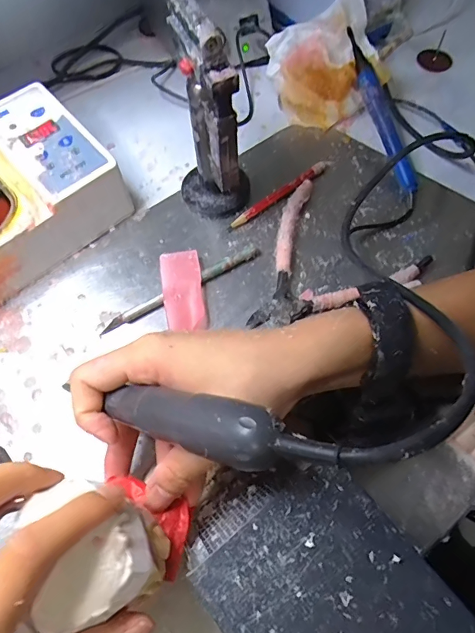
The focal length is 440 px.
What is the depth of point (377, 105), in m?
0.386
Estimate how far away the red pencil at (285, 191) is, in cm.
37.7
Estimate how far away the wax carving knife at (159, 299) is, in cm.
34.0
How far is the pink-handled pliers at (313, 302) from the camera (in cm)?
34.6
